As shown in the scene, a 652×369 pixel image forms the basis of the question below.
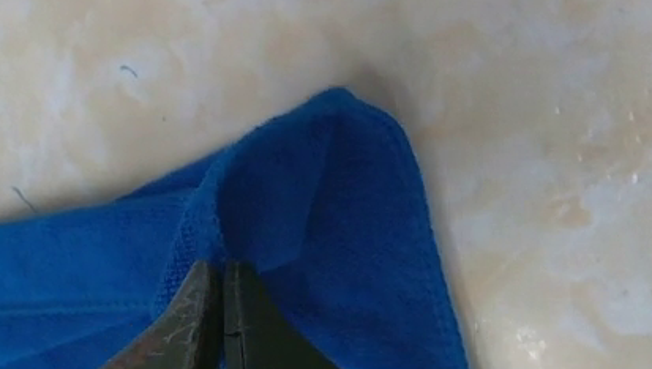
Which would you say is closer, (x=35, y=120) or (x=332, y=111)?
(x=332, y=111)

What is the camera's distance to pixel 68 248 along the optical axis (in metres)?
0.23

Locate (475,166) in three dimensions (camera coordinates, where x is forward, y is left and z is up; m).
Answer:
(0.176, -0.037, 0.005)

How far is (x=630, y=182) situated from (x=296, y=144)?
8.1cm

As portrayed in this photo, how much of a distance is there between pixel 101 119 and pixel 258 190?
2.60 inches

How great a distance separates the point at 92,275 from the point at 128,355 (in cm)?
15.1

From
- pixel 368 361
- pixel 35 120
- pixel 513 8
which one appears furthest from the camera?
pixel 35 120

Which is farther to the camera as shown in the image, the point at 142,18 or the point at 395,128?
the point at 142,18

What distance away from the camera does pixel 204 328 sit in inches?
4.03

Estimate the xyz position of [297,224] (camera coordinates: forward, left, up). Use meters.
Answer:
(0.198, 0.009, -0.012)

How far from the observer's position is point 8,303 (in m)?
0.25

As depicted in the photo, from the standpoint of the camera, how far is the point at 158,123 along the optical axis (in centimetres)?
20.7

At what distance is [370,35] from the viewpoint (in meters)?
0.18

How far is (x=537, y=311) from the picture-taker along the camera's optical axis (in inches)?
6.99

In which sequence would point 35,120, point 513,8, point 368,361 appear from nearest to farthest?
point 513,8 → point 368,361 → point 35,120

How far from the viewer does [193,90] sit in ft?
0.66

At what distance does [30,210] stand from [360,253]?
4.75 inches

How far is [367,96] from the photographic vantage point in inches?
7.17

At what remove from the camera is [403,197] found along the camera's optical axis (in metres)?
0.18

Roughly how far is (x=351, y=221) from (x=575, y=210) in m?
0.06

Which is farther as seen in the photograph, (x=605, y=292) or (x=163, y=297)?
(x=163, y=297)

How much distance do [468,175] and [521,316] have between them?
0.04 metres

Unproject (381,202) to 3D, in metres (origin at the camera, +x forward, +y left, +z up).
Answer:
(0.189, -0.014, -0.005)
